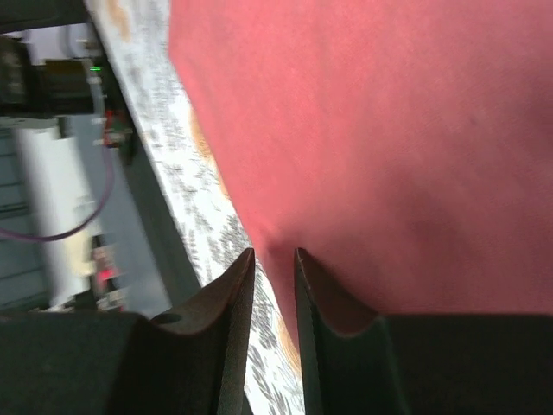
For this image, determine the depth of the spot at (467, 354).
about 0.03 metres
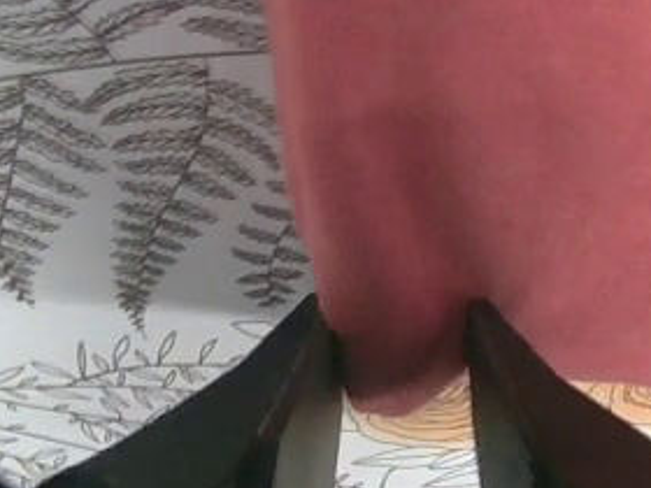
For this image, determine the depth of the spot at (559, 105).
about 0.11 metres
